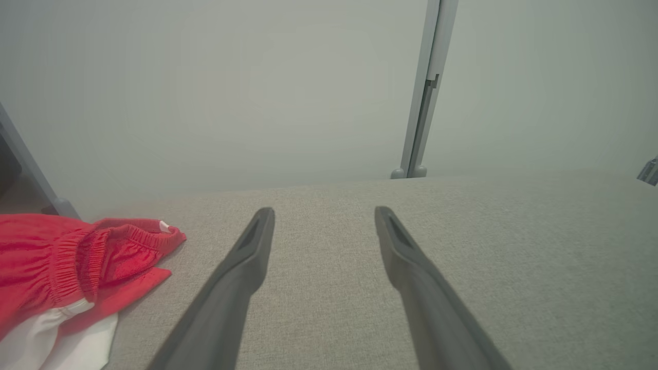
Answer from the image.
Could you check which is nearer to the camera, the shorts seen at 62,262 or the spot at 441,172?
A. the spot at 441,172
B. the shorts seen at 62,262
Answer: B.
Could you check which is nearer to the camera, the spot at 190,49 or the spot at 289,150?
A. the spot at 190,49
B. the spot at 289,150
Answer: A.
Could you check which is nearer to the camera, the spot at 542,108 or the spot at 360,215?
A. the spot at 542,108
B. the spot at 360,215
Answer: B.
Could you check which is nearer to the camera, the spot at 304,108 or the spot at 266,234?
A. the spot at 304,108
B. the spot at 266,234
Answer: B.
